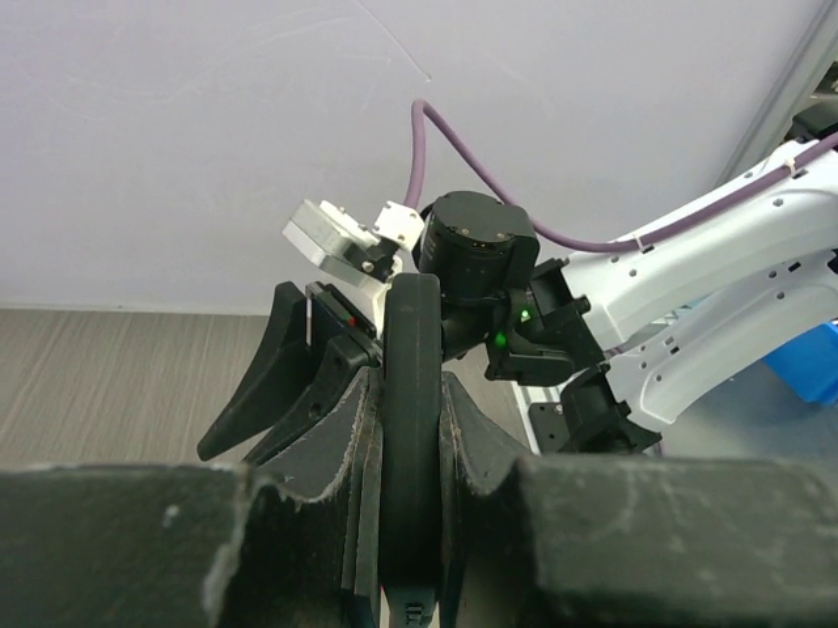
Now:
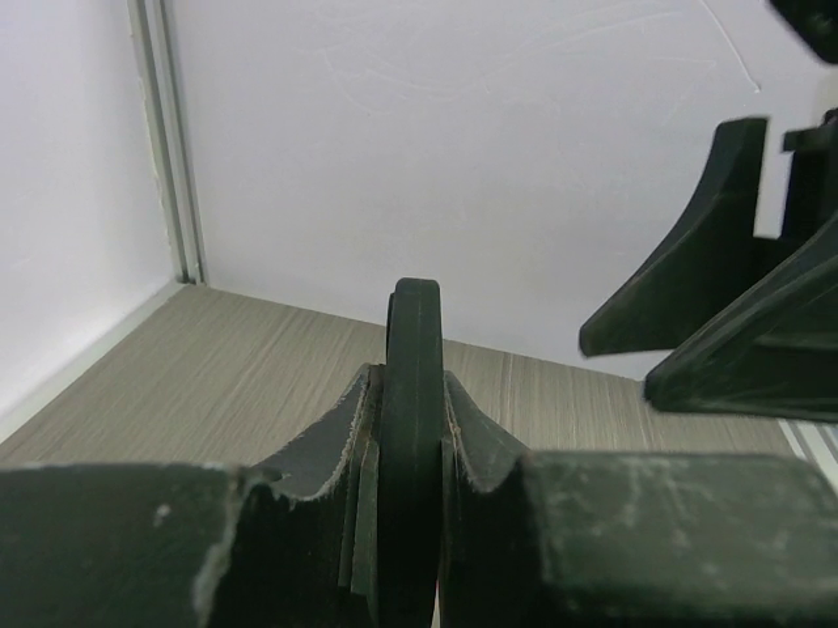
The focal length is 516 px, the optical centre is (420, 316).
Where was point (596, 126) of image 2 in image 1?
[307, 116]
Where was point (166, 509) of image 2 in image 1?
on the gripper
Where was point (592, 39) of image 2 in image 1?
[282, 42]
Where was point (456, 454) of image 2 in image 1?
on the gripper
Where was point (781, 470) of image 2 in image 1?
on the gripper
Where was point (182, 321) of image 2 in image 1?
out of view
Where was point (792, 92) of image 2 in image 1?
[455, 80]
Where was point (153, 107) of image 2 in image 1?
out of view
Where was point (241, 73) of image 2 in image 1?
out of view
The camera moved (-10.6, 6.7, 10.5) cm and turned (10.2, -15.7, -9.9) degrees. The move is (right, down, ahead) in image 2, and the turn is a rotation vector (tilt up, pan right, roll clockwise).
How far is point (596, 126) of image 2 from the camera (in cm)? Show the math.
In image 1: (307, 116)
Lens distortion: small
Corrected for the turn = (307, 116) rotated by (-10.2, 15.7, 9.9) degrees = (478, 214)
Disparity in x = 478 - 596 = -118 px
Pixels from centre = 478 - 420 = 58 px
Depth = (focal length * move right - pixels from centre * move ahead) / disparity = (516 * (-10.6) - 58 * 10.5) / (-118) = (-5469.6 - 609) / (-118) = -6078.6 / (-118) = 51.5 cm
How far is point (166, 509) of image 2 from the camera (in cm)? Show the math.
In image 1: it moves with the camera, so can't triangulate
Estimated depth ~ 3.2 cm
